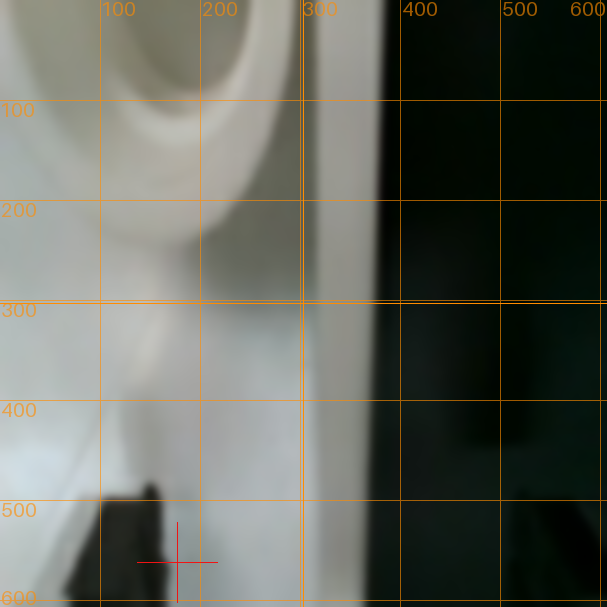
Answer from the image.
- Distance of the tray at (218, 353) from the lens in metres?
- I'd say 0.088 metres.
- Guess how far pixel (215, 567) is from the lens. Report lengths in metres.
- The depth is 0.100 metres.
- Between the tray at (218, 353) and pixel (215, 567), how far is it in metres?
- That's roughly 0.032 metres.
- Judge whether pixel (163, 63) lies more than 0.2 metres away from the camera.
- no
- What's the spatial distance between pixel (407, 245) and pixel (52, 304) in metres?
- Around 0.070 metres.
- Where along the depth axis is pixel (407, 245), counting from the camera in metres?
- Roughly 0.084 metres from the viewpoint.
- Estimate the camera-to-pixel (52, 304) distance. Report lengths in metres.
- About 0.085 metres from the camera.
